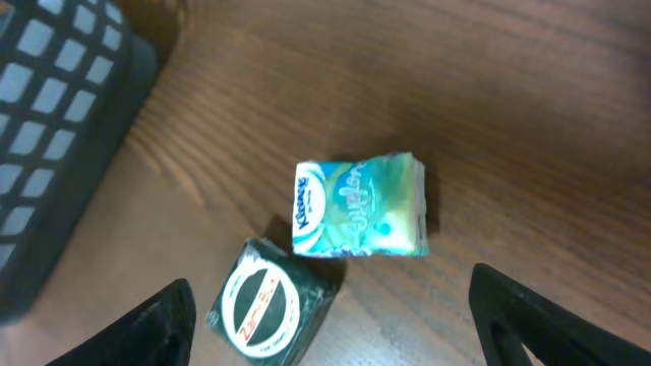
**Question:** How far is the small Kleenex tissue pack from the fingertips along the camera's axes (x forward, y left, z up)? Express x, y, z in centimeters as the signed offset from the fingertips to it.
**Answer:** (8.0, -2.0, 2.0)

